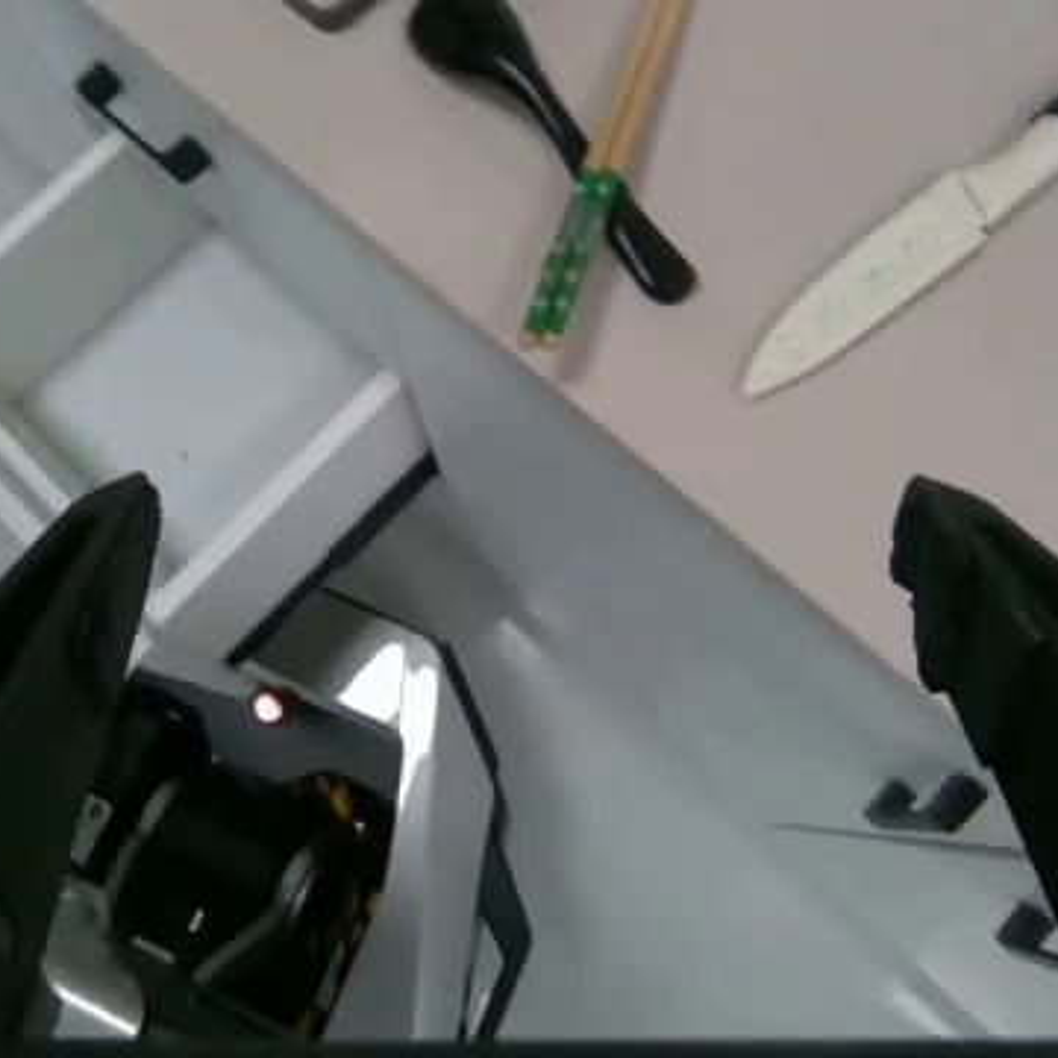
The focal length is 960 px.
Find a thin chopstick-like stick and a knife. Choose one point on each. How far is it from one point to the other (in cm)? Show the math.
Thin chopstick-like stick: pixel (603, 130), depth ~ 33.8 cm
Knife: pixel (930, 236), depth ~ 32.4 cm
Offset in the image plane ~ 11.7 cm
Depth offset = 33.8 - 32.4 = 1.4 cm
Straight-line distance = sqrt(offset in the image plane**2 + depth offset**2) = sqrt(11.7**2 + 1.4**2) = 11.8 cm
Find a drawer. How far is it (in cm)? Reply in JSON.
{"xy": [107, 354], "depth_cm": 81.8}
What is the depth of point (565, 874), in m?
1.027
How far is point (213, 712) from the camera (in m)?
0.876
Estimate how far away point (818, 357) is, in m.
0.318
